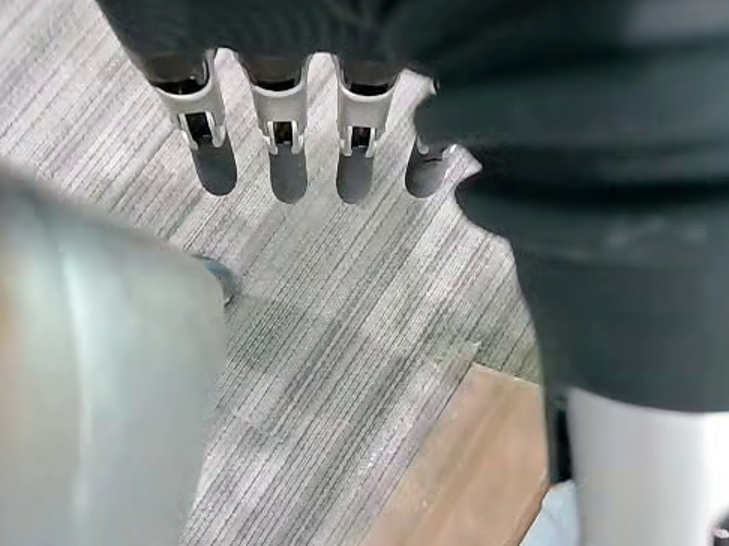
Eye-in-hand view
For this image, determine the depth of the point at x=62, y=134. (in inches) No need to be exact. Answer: The point at x=62, y=134 sits about 18 inches away.
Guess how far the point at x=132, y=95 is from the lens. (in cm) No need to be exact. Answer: Approximately 46 centimetres.
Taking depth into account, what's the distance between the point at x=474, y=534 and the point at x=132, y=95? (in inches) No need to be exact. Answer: About 22 inches apart.
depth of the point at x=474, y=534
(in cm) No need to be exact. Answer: It's roughly 45 centimetres from the lens.
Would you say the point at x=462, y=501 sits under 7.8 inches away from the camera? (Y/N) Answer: N
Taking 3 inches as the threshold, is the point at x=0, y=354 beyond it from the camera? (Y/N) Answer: Y
